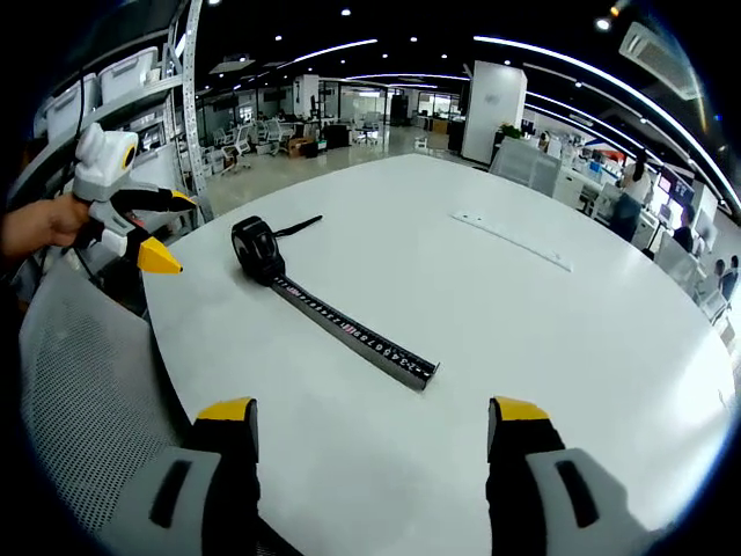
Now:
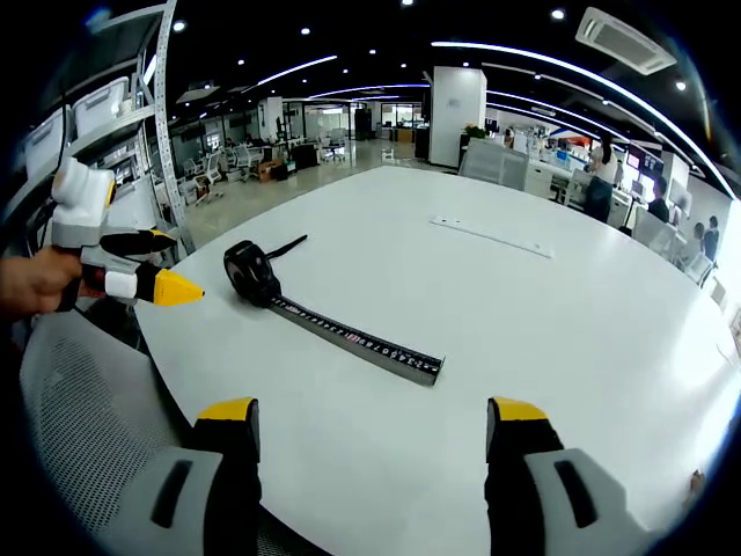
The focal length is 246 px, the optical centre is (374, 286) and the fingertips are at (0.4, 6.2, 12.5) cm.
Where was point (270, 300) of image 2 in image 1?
[273, 279]
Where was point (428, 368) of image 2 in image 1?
[420, 372]
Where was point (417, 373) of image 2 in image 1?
[409, 376]
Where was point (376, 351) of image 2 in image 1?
[370, 346]
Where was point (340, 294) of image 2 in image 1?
[345, 281]
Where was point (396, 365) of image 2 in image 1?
[389, 364]
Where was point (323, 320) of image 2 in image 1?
[322, 306]
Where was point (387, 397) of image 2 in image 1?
[381, 398]
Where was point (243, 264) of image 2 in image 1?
[249, 240]
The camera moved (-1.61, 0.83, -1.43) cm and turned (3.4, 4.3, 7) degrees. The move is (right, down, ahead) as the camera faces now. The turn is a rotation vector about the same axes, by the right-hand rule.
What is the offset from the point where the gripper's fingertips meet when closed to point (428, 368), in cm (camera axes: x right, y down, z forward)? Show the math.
In image 1: (420, 372)
Lens distortion: small
Without the rotation = (420, 372) rotated by (-3.4, -4.3, -7) degrees = (413, 382)
Shift in x = 413 - 428 = -15 px
Pixels from centre = 413 - 374 = 39 px
Depth = (focal length * move right - pixels from centre * move ahead) / shift = (246 * (-1.61) - 39 * (-1.43)) / (-15) = (-396.06 - (-55.77)) / (-15) = -340.29 / (-15) = 22.7 cm
Right of the camera ≈ 5.3 cm
Down from the camera ≈ 8.0 cm
From the fingertips = (right, down, depth) - fingertips = (5.3, 8.0, 22.7) - (0.4, 6.2, 12.5) = (4.9, 1.8, 10.2) cm
Is that point where the fingertips would close? no
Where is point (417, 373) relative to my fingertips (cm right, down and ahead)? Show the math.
In image 1: (409, 376)
Lens distortion: small
Without the rotation = (409, 376) rotated by (-3.4, -4.3, -7) degrees = (403, 388)
Shift in y = 388 - 373 = 15 px
Pixels from centre = 388 - 286 = 102 px
Depth = (focal length * move down - pixels from centre * move ahead) / shift = (246 * 0.83 - 102 * (-1.43)) / 15 = (204.18 - (-145.86)) / 15 = 350.04 / 15 = 23.3 cm
Right of the camera ≈ 4.3 cm
Down from the camera ≈ 8.7 cm
From the fingertips = (right, down, depth) - fingertips = (4.3, 8.7, 23.3) - (0.4, 6.2, 12.5) = (3.9, 2.5, 10.8) cm
Is that point where the fingertips would close? no
